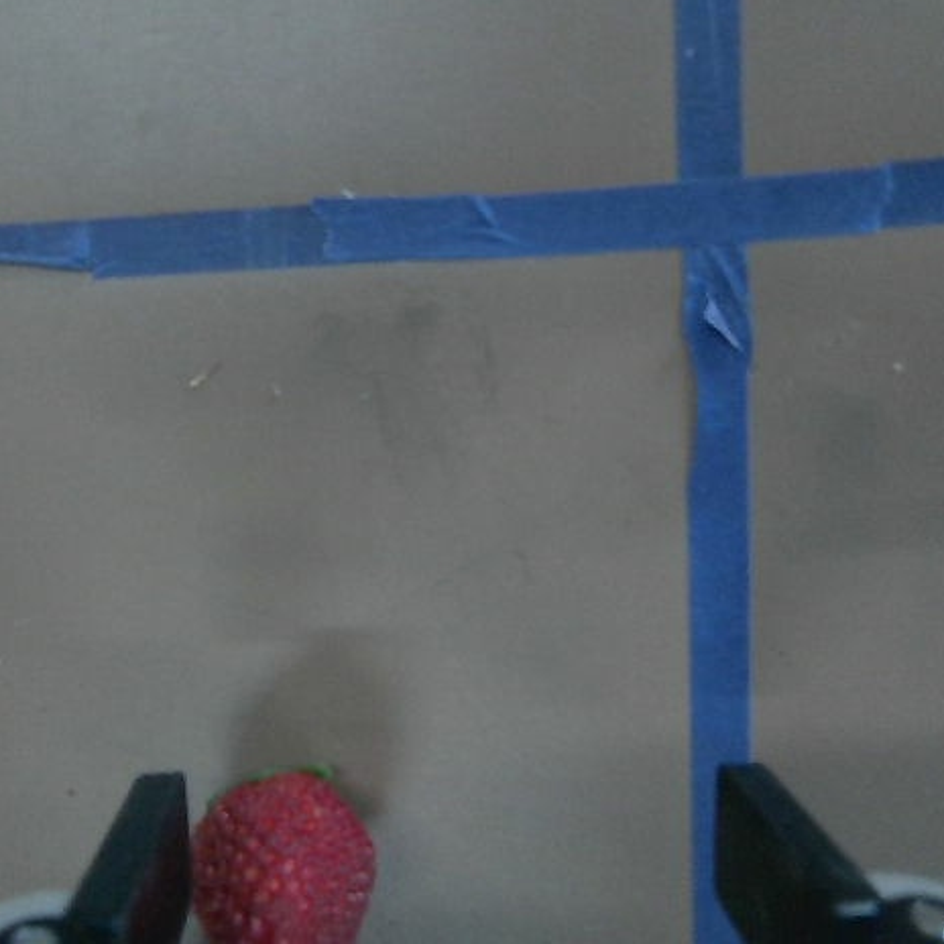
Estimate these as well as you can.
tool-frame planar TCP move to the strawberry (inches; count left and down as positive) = (1, 0)
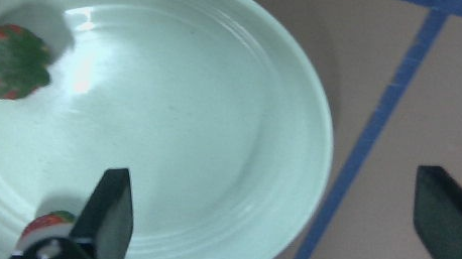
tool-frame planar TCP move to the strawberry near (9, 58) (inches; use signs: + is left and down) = (4, -1)
